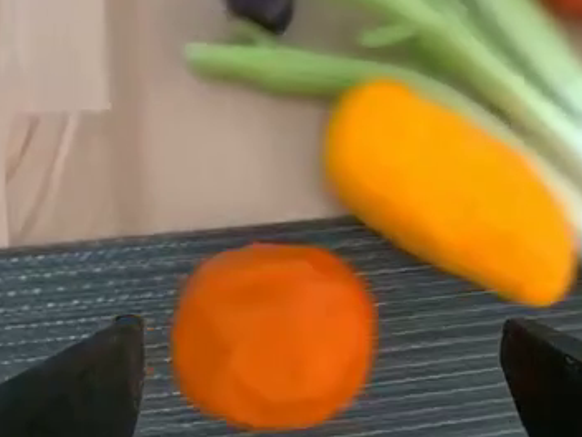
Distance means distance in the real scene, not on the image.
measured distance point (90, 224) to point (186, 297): 0.07 m.
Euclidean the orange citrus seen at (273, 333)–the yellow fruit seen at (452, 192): 0.09 m.
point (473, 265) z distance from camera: 0.21 m.
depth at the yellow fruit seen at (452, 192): 0.20 m.
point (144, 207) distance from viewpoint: 0.23 m.
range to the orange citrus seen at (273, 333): 0.18 m.
